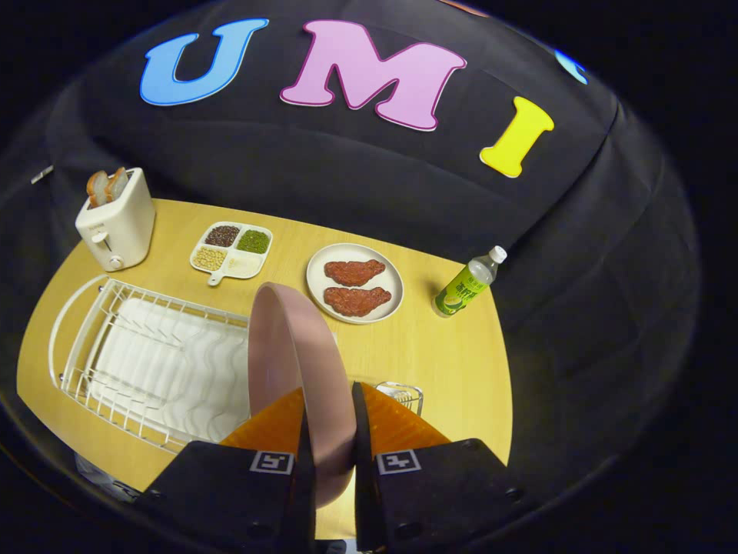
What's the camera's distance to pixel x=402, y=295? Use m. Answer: 0.50 m.
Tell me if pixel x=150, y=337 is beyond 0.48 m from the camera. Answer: Nope.
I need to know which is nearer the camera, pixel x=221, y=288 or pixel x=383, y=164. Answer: Pixel x=221, y=288.
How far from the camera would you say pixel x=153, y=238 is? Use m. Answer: 0.43 m.
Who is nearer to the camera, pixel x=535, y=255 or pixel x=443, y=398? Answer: Pixel x=443, y=398.
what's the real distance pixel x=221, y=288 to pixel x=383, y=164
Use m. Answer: 0.49 m.
